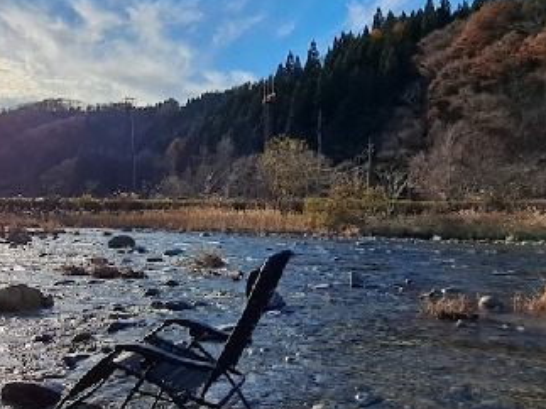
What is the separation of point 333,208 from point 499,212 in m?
10.8

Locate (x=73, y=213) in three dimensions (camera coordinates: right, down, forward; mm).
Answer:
(-14998, 687, 47960)

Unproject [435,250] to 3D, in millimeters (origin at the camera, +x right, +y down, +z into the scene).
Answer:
(6542, 1870, 26338)

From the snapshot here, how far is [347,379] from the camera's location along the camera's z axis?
7.82 meters

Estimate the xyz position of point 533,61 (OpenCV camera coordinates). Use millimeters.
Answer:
(30930, -17038, 77396)

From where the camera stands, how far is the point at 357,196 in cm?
3604

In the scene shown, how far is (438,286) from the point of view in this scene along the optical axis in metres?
16.4

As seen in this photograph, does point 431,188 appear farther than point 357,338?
Yes

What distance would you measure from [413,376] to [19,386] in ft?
15.0

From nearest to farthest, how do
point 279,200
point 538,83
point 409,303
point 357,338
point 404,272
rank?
point 357,338, point 409,303, point 404,272, point 279,200, point 538,83

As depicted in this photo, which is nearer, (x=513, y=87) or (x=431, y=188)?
(x=431, y=188)

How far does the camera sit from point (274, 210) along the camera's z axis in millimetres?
40007

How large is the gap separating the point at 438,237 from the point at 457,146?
26.0 meters

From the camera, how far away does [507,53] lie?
76.7m

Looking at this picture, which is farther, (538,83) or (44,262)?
(538,83)

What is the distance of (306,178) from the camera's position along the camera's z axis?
159 feet

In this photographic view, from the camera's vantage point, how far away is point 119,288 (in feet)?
51.1

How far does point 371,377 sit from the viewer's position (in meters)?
7.91

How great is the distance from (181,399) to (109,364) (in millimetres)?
637

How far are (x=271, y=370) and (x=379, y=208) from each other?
102ft

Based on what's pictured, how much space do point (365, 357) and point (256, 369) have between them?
168cm

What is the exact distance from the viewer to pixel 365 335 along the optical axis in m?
10.6

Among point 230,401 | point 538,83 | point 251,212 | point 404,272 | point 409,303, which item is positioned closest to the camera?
point 230,401
